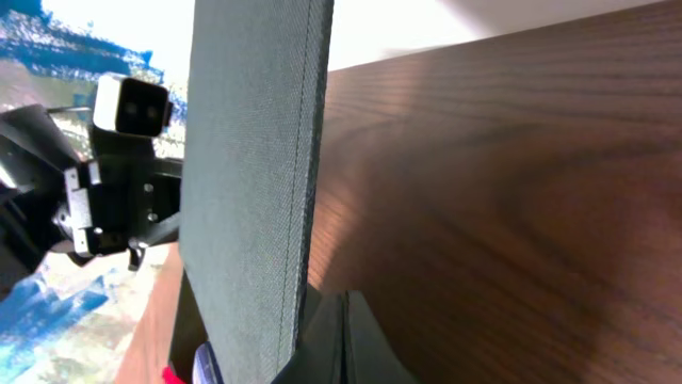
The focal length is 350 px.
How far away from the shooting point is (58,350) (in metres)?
0.839

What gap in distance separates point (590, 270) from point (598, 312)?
0.017 m

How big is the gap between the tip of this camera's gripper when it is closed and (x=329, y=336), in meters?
0.025

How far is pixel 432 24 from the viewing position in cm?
29.4

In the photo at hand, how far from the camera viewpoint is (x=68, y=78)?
752mm

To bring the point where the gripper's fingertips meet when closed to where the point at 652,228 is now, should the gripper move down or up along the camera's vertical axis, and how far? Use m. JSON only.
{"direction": "up", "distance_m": 0.020}

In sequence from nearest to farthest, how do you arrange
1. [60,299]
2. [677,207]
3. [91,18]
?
[677,207] < [91,18] < [60,299]

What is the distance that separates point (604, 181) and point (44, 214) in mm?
388

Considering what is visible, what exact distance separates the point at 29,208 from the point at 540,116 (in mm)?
381

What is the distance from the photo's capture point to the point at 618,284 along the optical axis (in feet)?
0.443

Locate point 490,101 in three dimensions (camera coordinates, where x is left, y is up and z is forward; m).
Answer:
(-0.097, 0.056, 0.218)

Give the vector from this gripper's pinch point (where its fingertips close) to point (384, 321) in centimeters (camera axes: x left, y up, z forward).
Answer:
(-3.0, -5.1, 13.0)

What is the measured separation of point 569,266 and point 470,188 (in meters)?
0.070

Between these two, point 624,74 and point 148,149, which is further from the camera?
point 148,149

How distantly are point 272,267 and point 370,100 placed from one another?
26.9cm

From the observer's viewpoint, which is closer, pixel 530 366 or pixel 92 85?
pixel 530 366

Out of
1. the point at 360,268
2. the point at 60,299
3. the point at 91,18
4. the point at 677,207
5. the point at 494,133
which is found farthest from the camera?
the point at 60,299

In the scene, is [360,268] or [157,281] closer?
[360,268]

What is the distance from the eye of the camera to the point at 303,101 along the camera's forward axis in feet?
0.275

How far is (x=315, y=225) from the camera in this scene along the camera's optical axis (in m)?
0.336

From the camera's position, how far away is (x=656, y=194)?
13.5cm

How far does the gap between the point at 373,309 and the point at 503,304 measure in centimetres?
9.3

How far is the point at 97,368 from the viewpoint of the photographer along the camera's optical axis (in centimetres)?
88.7

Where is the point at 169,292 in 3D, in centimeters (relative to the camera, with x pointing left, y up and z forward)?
(35.1, -21.4, 72.0)

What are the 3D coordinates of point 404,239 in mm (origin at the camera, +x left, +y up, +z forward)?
(-45, -34, 236)

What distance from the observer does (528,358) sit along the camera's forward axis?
0.151 m

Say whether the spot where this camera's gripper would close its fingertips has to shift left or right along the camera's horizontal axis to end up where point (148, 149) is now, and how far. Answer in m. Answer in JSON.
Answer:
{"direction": "left", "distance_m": 0.154}
